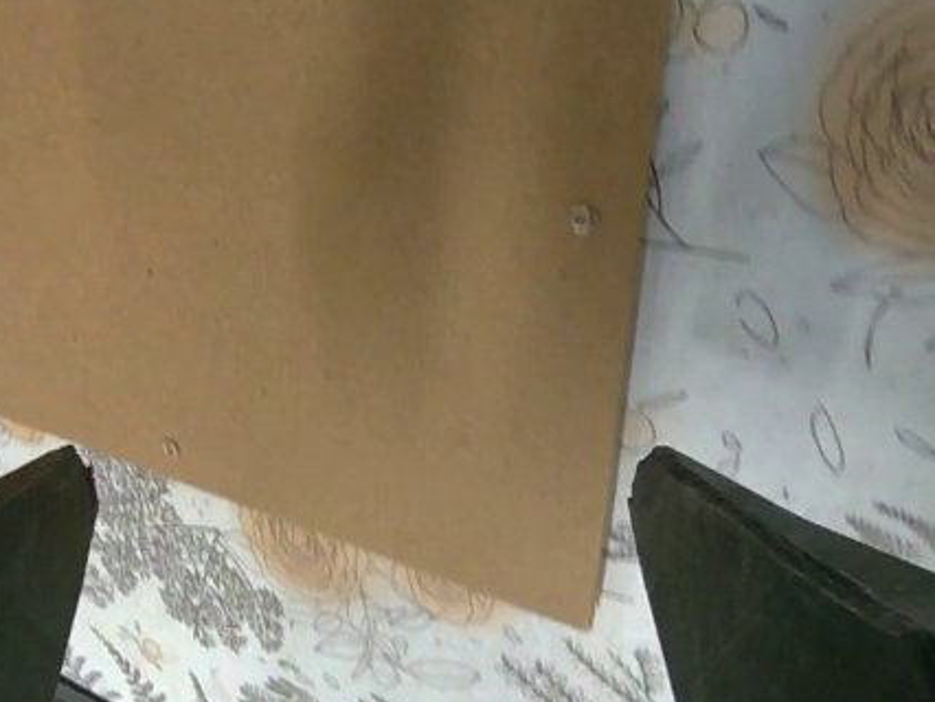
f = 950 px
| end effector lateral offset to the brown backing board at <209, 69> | 32 millimetres left |
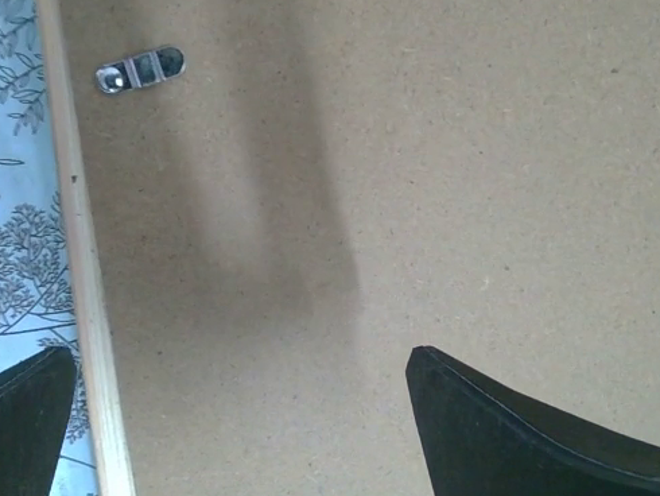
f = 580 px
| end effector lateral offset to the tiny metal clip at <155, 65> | 23 millimetres left |
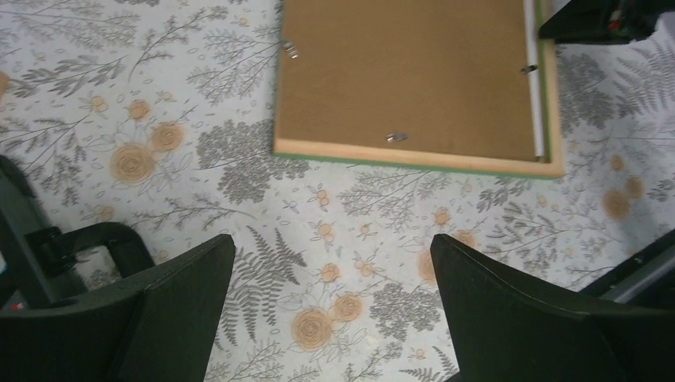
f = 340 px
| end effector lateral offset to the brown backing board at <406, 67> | 78 millimetres right |
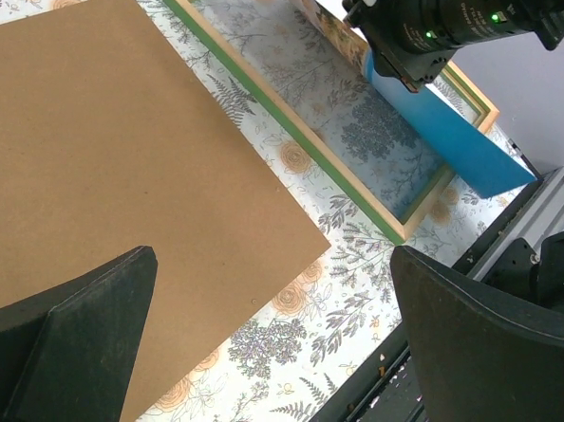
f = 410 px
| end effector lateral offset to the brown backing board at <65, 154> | 215 millimetres left |
